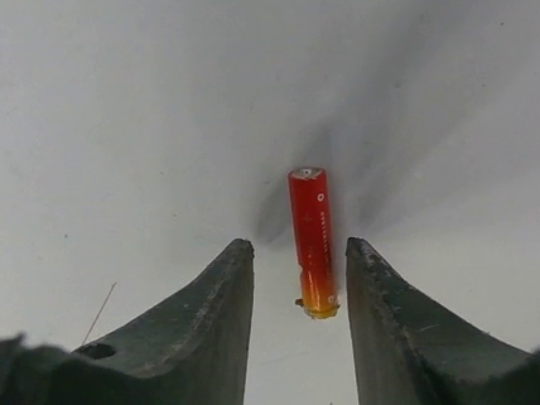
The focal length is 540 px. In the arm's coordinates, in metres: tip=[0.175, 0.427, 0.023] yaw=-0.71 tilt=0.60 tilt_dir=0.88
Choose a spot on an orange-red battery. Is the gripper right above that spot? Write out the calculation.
Orange-red battery: at (309, 191)
Spot straight below the gripper: (299, 248)
Gap right in the image: about 0.002 m
Gap up in the image: about 0.018 m
Image right, in the arm's axes = (cos(yaw), sin(yaw)) = (cos(-0.71), sin(-0.71)) = (0.758, -0.652)
Image up, in the arm's axes = (-sin(yaw), cos(yaw)) = (0.652, 0.758)
Move = gap right * image right + gap up * image up = 0.002 * (0.758, -0.652) + 0.018 * (0.652, 0.758) = (0.013, 0.012) m
Target = tip + move = (0.175, 0.427) + (0.013, 0.012) = (0.188, 0.439) m
Length of the move = sqrt(0.013^2 + 0.012^2) = 0.018 m
Lined up (within 0.02 m)? 0.018 < 0.02, so yes
